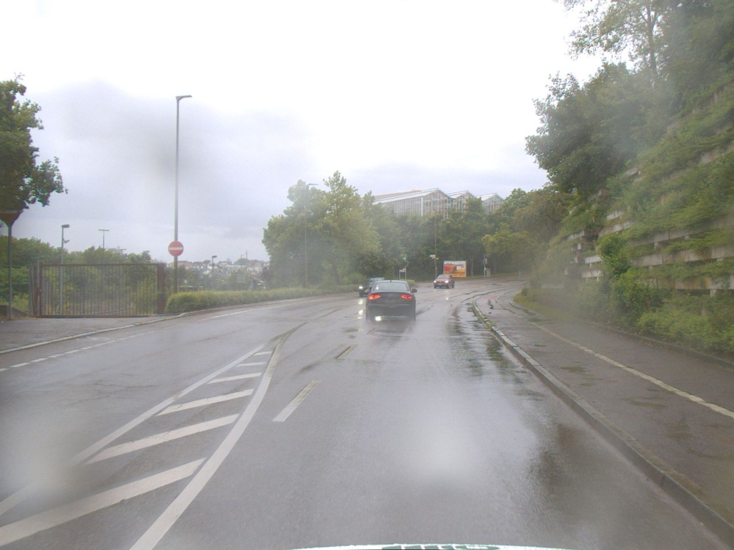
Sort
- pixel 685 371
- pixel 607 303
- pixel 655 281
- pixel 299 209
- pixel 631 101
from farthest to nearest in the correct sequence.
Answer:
pixel 299 209, pixel 631 101, pixel 607 303, pixel 655 281, pixel 685 371

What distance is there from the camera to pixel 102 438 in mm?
6586

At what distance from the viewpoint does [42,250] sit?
2210 centimetres

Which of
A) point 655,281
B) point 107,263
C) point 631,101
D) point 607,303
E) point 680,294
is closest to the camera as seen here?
point 680,294

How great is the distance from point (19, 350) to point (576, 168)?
26442 millimetres

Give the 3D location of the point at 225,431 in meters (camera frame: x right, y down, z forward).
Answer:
(-1.31, 1.39, 7.00)

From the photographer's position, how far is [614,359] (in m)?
12.1

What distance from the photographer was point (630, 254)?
2071 cm

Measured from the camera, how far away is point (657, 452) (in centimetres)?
587

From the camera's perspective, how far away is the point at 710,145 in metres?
16.8

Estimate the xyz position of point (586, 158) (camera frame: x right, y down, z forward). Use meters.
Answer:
(9.95, -5.06, 33.15)

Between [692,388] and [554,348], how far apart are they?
533 cm

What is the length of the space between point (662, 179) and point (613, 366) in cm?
1165

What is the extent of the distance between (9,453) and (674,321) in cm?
1226

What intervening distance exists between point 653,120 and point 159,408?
80.2 ft

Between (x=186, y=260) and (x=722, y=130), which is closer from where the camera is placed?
(x=722, y=130)

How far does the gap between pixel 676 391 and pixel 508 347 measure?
7049 millimetres

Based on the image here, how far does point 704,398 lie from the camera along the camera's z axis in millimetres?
8187

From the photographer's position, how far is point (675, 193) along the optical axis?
17871 mm

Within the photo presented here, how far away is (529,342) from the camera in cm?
1528

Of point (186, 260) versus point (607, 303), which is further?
point (186, 260)

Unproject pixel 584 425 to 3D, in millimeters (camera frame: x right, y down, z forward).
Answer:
(2206, 1453, 7424)
